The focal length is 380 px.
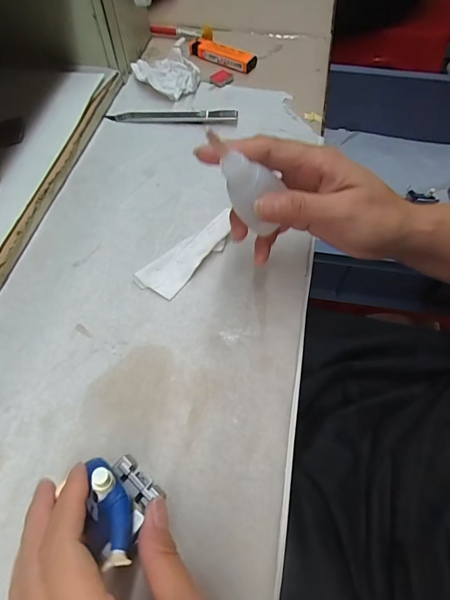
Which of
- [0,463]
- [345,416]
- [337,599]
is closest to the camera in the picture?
[0,463]

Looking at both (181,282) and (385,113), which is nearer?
(181,282)

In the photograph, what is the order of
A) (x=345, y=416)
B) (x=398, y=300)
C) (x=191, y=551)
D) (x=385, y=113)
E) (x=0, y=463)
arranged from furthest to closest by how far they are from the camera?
(x=385, y=113) > (x=398, y=300) > (x=345, y=416) > (x=0, y=463) > (x=191, y=551)

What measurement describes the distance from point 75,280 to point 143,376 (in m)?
0.097

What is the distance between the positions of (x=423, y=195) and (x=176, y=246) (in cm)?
47.1

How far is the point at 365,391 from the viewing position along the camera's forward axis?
0.354 m

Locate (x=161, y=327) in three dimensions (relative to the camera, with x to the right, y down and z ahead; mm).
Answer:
(-45, 19, 273)

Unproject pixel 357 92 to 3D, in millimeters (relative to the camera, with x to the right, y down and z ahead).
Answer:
(240, -375, 691)

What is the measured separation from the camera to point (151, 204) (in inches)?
13.07

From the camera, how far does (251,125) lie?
38.6cm

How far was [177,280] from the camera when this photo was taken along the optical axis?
288 millimetres

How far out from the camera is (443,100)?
26.48 inches

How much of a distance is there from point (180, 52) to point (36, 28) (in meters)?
0.147

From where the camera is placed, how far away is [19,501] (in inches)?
8.49

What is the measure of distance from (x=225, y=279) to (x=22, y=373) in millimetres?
155

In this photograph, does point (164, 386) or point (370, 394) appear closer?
point (164, 386)

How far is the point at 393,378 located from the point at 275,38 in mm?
426

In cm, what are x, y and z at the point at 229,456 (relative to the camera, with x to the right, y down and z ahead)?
(0.3, 9.2, 22.6)

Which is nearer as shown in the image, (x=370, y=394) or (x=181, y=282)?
(x=181, y=282)

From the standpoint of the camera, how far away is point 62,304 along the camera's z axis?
0.924ft

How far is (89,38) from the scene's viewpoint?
383 mm

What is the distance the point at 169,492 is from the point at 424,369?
0.250 metres

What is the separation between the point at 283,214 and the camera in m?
0.228
